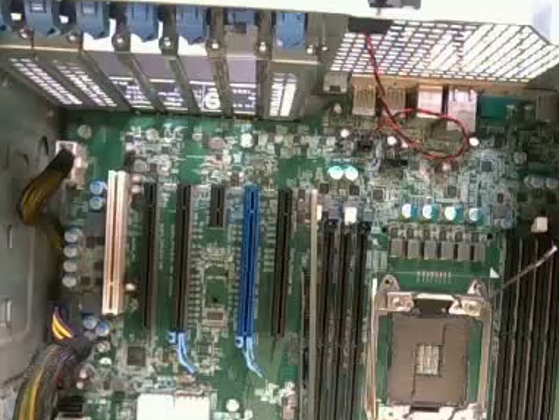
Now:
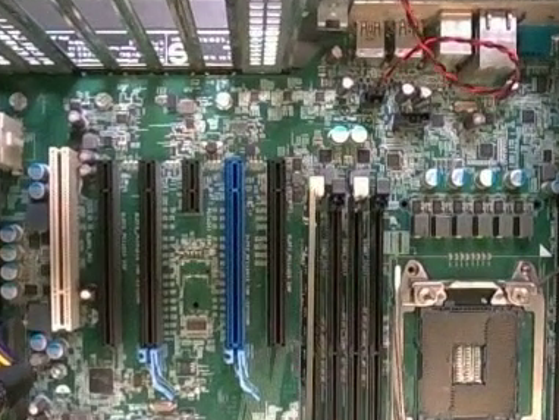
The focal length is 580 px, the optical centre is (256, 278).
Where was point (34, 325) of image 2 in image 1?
[86, 308]
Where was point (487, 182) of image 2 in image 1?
[451, 216]
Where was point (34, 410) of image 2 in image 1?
[83, 375]
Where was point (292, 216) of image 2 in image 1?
[296, 234]
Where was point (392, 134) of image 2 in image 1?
[378, 174]
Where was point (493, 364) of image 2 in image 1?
[448, 361]
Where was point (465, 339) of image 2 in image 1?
[427, 340]
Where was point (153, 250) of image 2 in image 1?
[184, 255]
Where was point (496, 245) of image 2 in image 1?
[455, 267]
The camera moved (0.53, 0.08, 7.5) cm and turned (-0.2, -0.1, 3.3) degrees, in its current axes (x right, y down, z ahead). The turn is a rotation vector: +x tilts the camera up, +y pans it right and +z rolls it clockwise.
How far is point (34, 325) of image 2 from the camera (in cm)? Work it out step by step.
Same point in image 1: (86, 308)
Lens distortion: small
With the camera's turn undone = (86, 308) rotated by (0.2, 0.1, -3.3) degrees = (89, 316)
Shift in x = 89 - 34 = 55 px
Pixels from centre = 89 - 256 = -167 px
Depth = (focal length * move right - pixels from centre * move ahead) / shift = (580 * 0.53 - (-167) * 7.5) / 55 = (307.4 - (-1252.5)) / 55 = 1559.9 / 55 = 28.4 cm
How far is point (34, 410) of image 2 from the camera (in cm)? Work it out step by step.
Same point in image 1: (83, 375)
Lens distortion: small
With the camera's turn undone = (83, 375) rotated by (0.2, 0.1, -3.3) degrees = (90, 383)
Shift in x = 90 - 34 = 56 px
Pixels from centre = 90 - 256 = -166 px
Depth = (focal length * move right - pixels from centre * move ahead) / shift = (580 * 0.53 - (-166) * 7.5) / 56 = (307.4 - (-1245)) / 56 = 1552.4 / 56 = 27.7 cm
